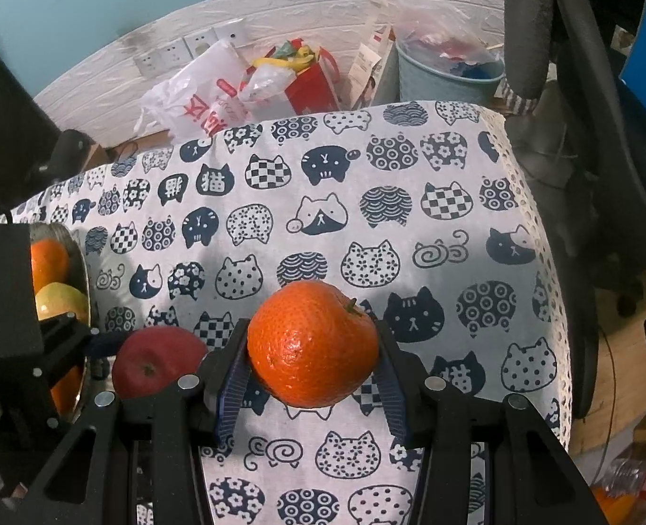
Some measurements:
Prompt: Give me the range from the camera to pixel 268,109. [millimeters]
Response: 505

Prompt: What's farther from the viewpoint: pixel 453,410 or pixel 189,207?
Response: pixel 189,207

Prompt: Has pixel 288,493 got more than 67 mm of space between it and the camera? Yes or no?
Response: Yes.

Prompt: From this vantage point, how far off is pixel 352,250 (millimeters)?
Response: 217

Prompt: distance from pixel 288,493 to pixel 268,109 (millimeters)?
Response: 580

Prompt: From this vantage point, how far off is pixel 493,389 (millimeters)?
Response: 155

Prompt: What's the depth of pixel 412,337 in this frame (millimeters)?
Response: 183

